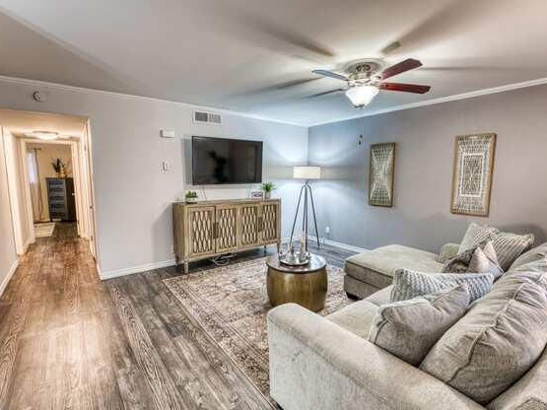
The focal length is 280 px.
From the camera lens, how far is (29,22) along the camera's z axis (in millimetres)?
1896

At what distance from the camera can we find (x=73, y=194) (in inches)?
319

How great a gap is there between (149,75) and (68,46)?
78cm

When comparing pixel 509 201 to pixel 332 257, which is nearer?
pixel 509 201

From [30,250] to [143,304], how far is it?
142 inches

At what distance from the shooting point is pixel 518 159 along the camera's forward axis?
335cm

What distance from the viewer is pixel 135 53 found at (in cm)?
242

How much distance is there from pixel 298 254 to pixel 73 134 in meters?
4.81

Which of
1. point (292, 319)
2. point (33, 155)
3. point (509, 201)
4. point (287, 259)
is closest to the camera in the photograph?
point (292, 319)

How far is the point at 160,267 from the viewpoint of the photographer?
13.6 feet

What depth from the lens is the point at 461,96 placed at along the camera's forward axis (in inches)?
145

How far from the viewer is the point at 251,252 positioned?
4984mm

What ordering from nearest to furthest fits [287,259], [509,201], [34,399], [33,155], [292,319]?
1. [292,319]
2. [34,399]
3. [287,259]
4. [509,201]
5. [33,155]

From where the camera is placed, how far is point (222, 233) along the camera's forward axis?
168 inches

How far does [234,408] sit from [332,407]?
792 mm

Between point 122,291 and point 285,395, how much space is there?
2.58 meters

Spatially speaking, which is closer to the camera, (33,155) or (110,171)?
(110,171)

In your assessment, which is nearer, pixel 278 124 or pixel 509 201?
pixel 509 201

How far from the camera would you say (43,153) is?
8.18 meters

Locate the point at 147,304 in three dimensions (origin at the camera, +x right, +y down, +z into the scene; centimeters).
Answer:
(-138, 108, 301)

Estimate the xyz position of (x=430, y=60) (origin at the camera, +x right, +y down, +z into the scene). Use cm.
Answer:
(143, -132, 259)

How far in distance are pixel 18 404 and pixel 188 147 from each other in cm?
336

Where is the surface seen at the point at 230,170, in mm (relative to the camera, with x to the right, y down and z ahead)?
(-725, -578, 4601)
